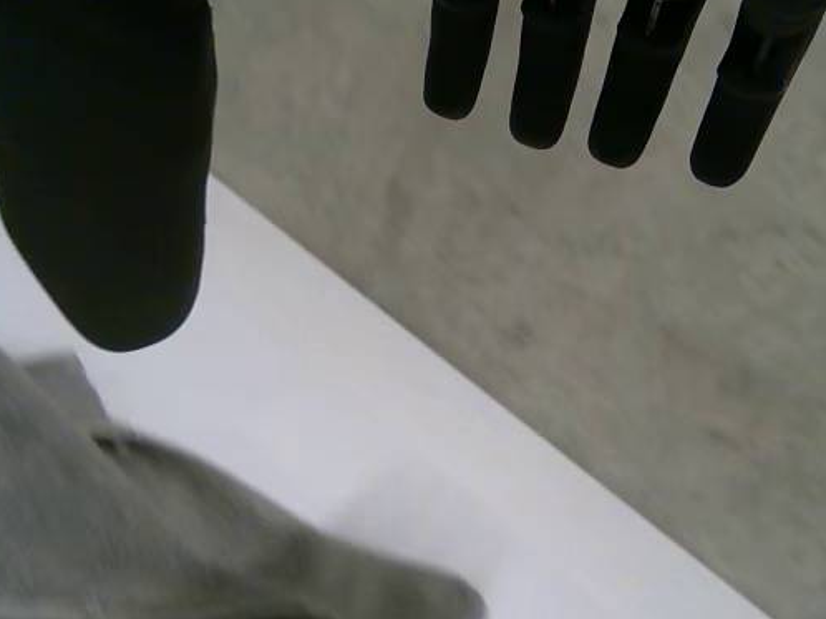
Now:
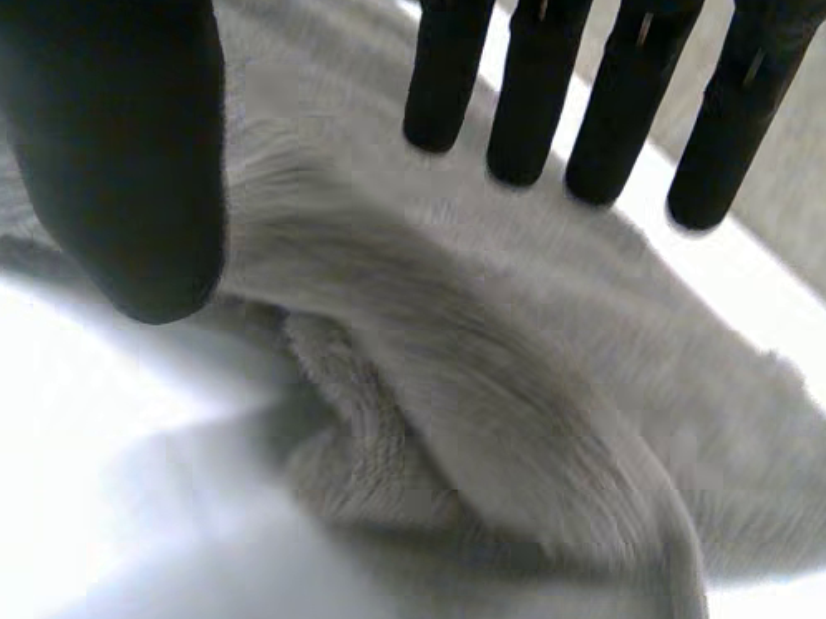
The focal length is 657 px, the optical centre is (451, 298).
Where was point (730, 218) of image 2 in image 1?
[407, 328]
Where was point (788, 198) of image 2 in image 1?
[447, 308]
